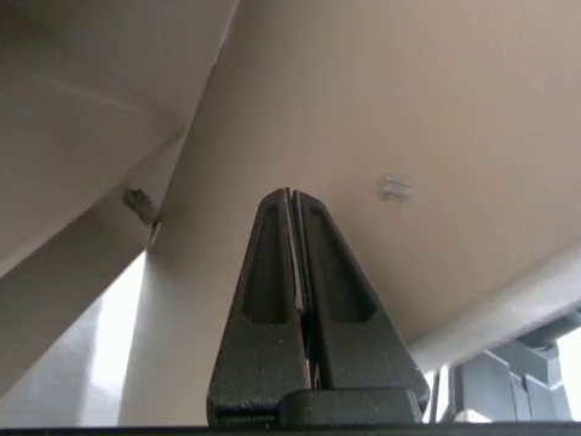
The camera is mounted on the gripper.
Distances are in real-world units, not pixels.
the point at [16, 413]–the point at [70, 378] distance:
0.089m
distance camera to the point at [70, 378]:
0.634m
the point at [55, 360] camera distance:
0.634m
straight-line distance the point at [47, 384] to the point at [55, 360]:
0.039m
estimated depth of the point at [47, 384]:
0.612m
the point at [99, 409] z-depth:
0.633m
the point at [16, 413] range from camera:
0.568m
